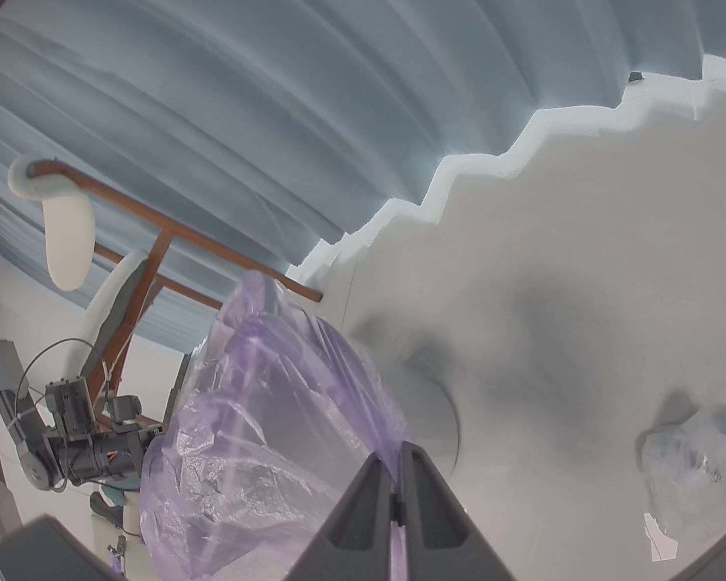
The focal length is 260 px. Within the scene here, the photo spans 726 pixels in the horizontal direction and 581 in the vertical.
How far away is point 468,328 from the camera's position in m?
0.306

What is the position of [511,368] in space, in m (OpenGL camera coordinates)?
(0.161, -0.083, -0.239)

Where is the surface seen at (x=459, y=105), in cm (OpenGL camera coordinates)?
(14.4, 30.2, -34.4)

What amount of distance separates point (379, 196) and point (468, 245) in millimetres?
285

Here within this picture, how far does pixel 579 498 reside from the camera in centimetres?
12.5

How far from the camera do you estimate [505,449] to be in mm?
200

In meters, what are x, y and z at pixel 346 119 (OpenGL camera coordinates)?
(-0.033, 0.272, -0.373)

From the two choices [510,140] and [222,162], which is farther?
[222,162]

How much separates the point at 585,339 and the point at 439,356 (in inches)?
7.09

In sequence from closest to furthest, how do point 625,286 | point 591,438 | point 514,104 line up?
point 591,438 < point 625,286 < point 514,104

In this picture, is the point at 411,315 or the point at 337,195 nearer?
the point at 411,315

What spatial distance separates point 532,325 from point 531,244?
0.116 m

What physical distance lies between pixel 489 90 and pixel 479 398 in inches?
17.59

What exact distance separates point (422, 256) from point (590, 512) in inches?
16.70

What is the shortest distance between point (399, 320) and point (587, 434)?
0.998 feet

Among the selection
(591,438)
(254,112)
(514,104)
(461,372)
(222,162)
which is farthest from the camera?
(222,162)

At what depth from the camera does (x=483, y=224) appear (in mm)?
373

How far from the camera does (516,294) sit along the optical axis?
0.901 ft

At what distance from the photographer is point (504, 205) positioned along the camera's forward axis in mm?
357

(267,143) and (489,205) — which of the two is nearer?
(489,205)

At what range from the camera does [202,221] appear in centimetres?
71.6

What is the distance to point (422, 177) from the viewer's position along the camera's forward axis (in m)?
0.472

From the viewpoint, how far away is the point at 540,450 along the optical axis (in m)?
0.175
